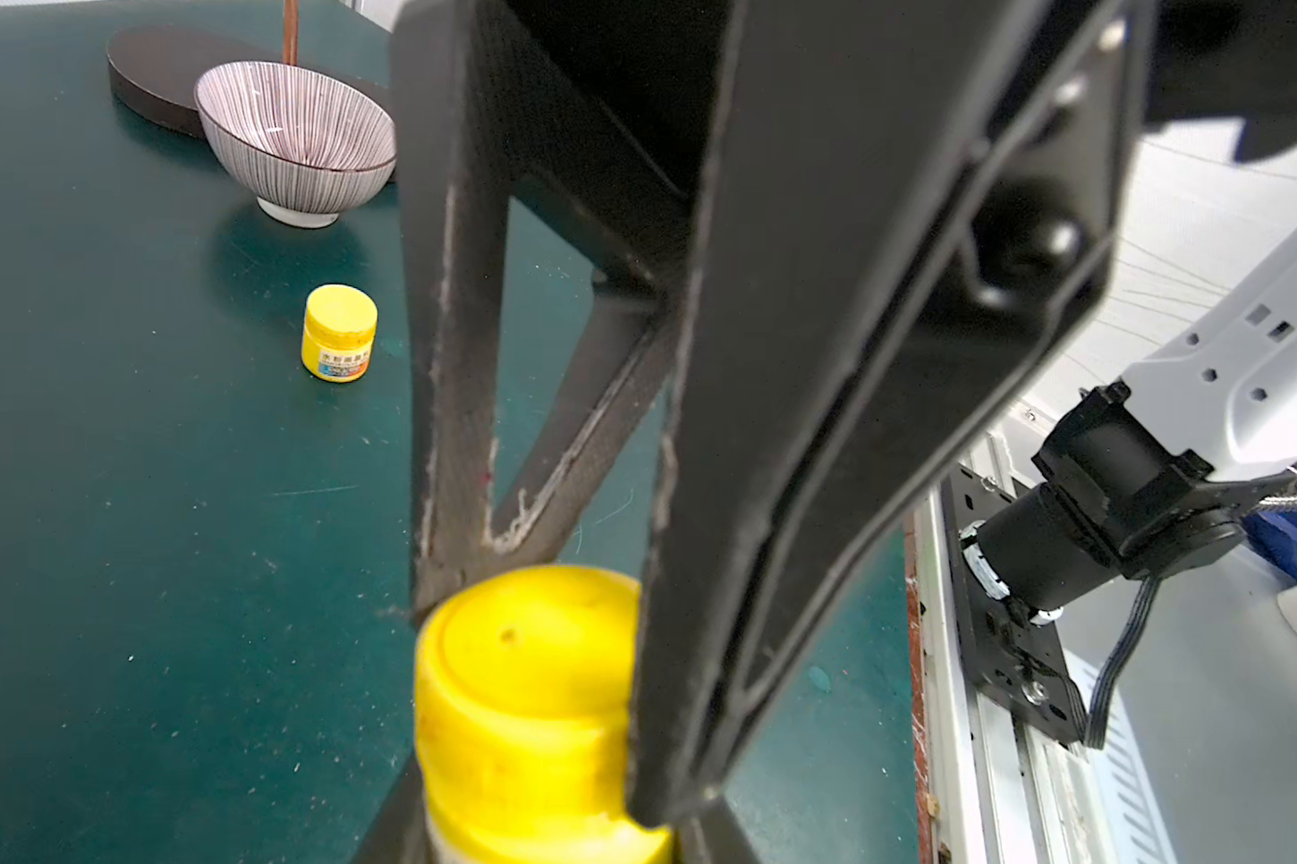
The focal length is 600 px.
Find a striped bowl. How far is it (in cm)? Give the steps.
Position in the image: (300, 134)
Endpoints: (233, 62), (363, 202)
Size in the image = √((363 - 233)² + (202 - 62)²) = 191 px
True size ≈ 11.4 cm
Distance = focal length · true size / size in the image = 600 · 11.4 / 191 = 35.8 cm
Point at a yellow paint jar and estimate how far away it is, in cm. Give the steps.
Position in the image: (342, 317)
Endpoints: (304, 328), (373, 338)
Size in the image = √((373 - 304)² + (338 - 328)²) = 70 px
True size ≈ 3.2 cm
Distance = focal length · true size / size in the image = 600 · 3.2 / 70 = 27.4 cm
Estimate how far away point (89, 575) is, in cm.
21.3
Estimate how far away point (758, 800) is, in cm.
25.2
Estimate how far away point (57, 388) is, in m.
0.25
